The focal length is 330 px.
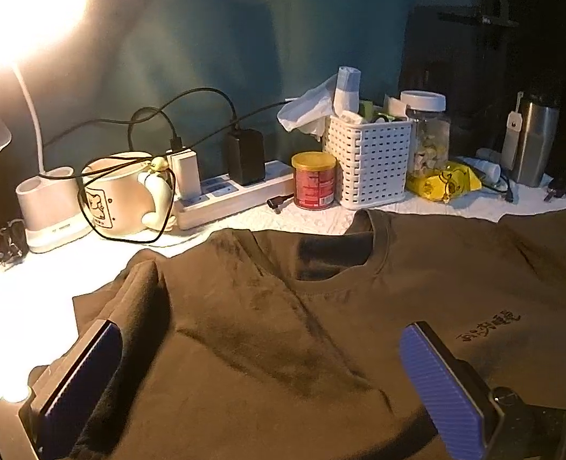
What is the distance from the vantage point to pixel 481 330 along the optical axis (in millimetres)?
233

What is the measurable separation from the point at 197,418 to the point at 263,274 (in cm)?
13.4

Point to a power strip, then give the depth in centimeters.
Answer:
(231,197), 41.2 centimeters

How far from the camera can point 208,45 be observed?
0.35 meters

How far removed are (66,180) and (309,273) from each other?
13.41 inches

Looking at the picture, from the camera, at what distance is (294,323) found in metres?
0.23

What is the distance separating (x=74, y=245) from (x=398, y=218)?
0.40 metres

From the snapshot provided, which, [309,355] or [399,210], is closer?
[309,355]

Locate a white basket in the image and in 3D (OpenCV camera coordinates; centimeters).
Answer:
(371, 165), at (11.1, -8.0, 39.6)

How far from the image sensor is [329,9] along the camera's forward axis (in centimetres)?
34.1

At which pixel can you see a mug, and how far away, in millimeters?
[119, 197], 356 millimeters

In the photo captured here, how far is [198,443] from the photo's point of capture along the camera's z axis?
0.562ft

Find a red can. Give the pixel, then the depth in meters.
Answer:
[313, 180], 0.405 meters

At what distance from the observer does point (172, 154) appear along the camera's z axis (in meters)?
0.38

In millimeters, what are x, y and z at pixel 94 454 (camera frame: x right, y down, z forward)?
(-116, 143, 148)

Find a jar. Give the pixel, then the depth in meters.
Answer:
(426, 132), 0.400 meters

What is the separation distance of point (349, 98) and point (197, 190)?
0.741ft

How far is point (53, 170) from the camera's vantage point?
0.38 m

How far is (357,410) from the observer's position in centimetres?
18.7

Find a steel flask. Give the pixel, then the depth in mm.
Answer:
[530,148], 436 mm

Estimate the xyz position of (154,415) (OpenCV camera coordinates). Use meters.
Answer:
(-0.085, 0.125, 0.186)

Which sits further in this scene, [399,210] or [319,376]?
[399,210]

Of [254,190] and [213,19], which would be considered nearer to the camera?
[213,19]
